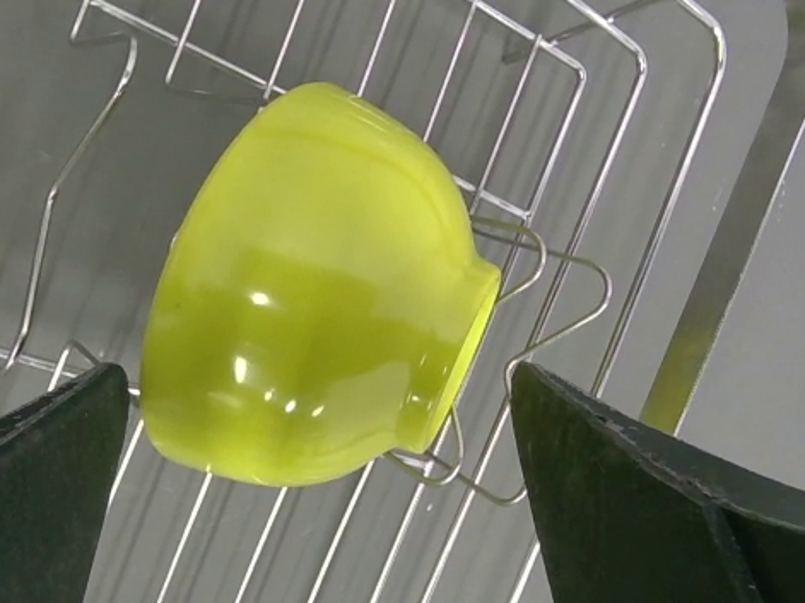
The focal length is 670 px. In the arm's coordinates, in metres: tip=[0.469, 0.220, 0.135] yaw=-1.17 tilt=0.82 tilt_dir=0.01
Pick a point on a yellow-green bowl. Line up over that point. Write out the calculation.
Yellow-green bowl: pixel (310, 289)
Spot straight below the gripper: (318, 376)
Error right in the picture: about -0.001 m
Error up in the picture: about 0.020 m
Picture right, in the arm's axes = (cos(yaw), sin(yaw)) = (cos(-1.17), sin(-1.17)) = (0.390, -0.921)
Picture up, in the arm's axes = (-sin(yaw), cos(yaw)) = (0.921, 0.390)
Move = error right * picture right + error up * picture up = -0.001 * (0.390, -0.921) + 0.020 * (0.921, 0.390) = (0.018, 0.009) m
Target = tip + move = (0.469, 0.220) + (0.018, 0.009) = (0.487, 0.229) m
Distance to move = sqrt(0.018^2 + 0.009^2) = 0.02012 m
Lined up already (within 0.02 m)? 0.02012 >= 0.02, so no
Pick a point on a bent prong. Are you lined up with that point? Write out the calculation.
Bent prong: pixel (607, 281)
Spot straight below the gripper: (318, 376)
Error right in the picture: about 0.189 m
Error up in the picture: about 0.002 m
Picture right, in the arm's axes = (cos(yaw), sin(yaw)) = (cos(-1.17), sin(-1.17)) = (0.390, -0.921)
Picture up, in the arm's axes = (-sin(yaw), cos(yaw)) = (0.921, 0.390)
Move = error right * picture right + error up * picture up = 0.189 * (0.390, -0.921) + 0.002 * (0.921, 0.390) = (0.076, -0.173) m
Target = tip + move = (0.469, 0.220) + (0.076, -0.173) = (0.545, 0.047) m
Distance to move = sqrt(0.076^2 + (-0.173)^2) = 0.189 m
Lined up (within 0.02 m)? 0.189 >= 0.02, so no
